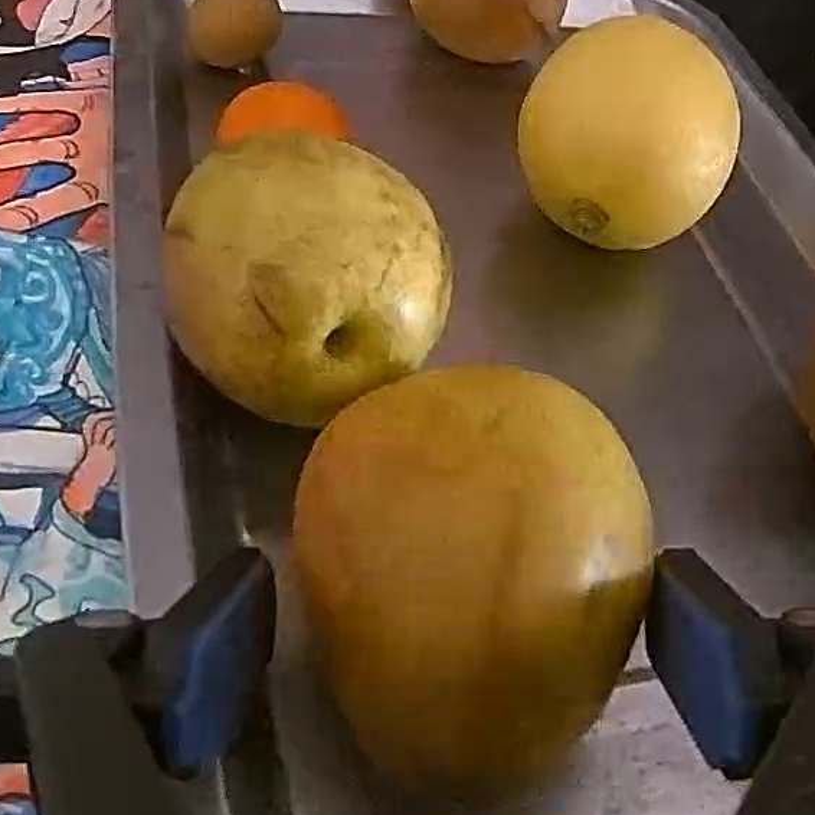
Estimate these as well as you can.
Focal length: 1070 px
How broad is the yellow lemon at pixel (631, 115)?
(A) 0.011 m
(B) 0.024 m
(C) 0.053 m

C

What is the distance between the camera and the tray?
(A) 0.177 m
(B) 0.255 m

B

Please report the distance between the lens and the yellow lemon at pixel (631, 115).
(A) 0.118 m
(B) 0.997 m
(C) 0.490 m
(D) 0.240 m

D

